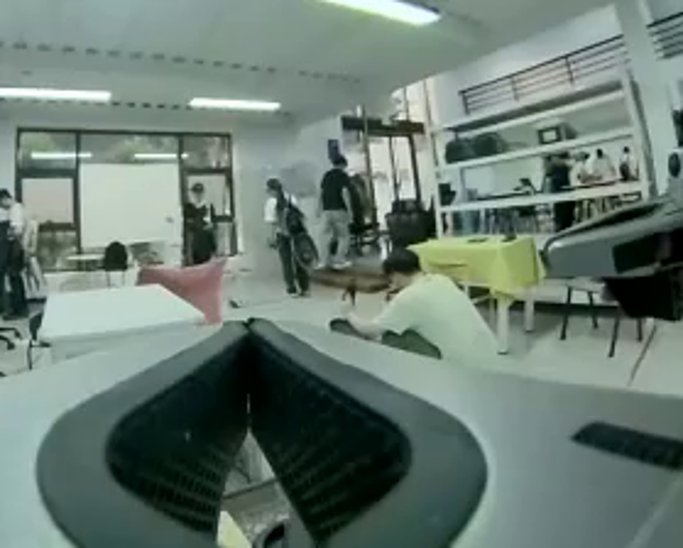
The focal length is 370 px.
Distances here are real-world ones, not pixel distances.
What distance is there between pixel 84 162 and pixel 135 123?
0.90 m

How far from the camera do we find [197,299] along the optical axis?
2416mm

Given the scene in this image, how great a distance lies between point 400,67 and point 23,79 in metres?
4.70

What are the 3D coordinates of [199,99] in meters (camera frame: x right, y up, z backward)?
(-1.631, 2.013, -3.773)

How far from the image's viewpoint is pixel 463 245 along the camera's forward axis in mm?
2897

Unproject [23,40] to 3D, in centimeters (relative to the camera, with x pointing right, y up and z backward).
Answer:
(-280.6, 192.1, -201.7)

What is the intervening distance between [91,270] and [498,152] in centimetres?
505.9

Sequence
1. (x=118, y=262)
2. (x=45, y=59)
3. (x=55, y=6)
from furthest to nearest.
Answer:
(x=118, y=262) → (x=45, y=59) → (x=55, y=6)

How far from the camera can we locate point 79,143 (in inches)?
150.70

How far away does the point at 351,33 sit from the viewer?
3158 mm

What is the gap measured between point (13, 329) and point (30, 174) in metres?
2.19

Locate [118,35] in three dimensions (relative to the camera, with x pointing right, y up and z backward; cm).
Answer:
(-194.1, 204.9, -238.8)

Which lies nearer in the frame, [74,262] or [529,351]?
[529,351]

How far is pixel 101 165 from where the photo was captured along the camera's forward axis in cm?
406.9

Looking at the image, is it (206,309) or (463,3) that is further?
(463,3)

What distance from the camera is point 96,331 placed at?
45.82 inches

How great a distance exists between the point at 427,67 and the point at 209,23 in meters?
2.98

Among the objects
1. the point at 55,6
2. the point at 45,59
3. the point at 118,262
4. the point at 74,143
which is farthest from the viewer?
the point at 118,262

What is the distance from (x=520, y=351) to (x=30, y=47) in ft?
16.00

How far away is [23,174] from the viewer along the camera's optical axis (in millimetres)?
3511

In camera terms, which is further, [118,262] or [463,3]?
[118,262]

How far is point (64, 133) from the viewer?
3.68 m

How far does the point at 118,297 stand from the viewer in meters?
1.65
